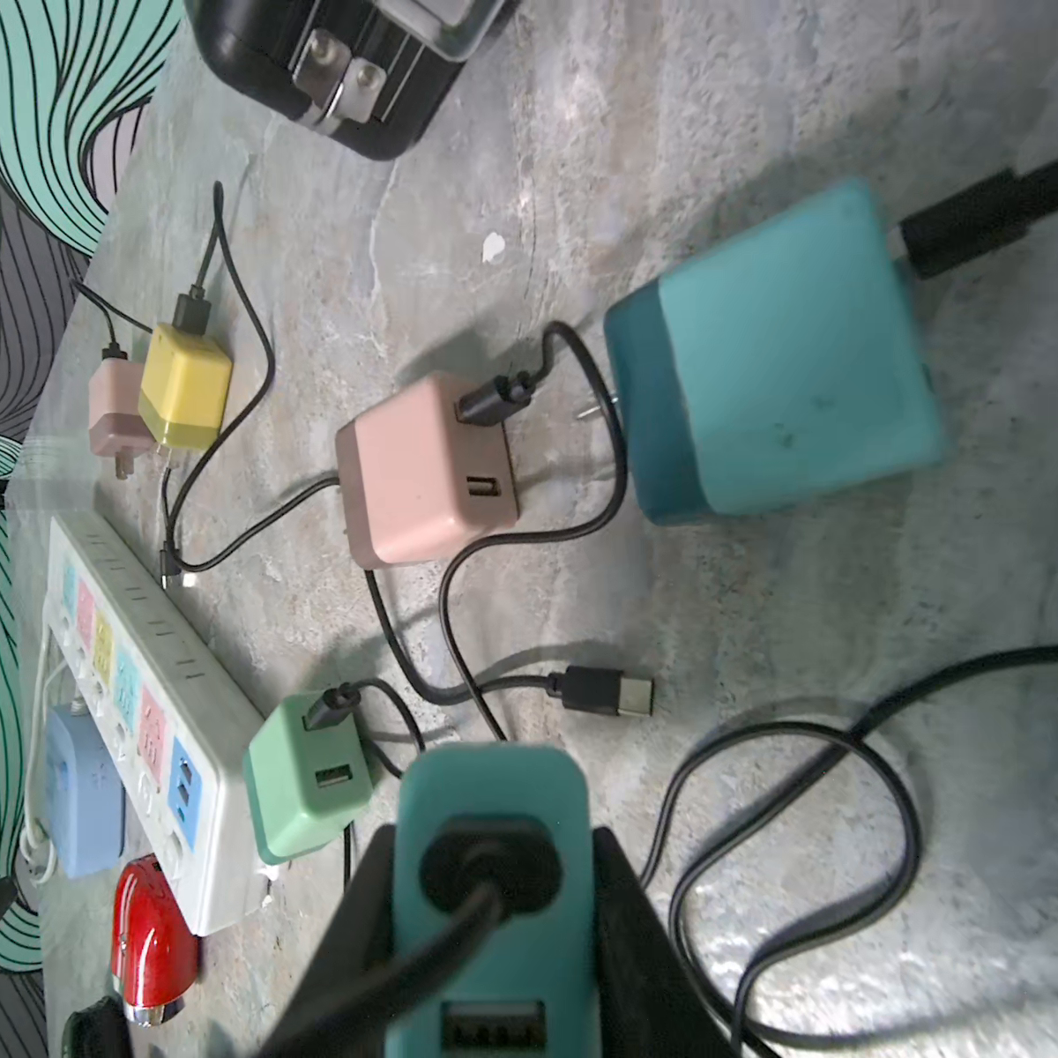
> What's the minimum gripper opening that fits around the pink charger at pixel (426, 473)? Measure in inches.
2.0 in
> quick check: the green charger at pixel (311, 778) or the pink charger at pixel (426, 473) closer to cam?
the pink charger
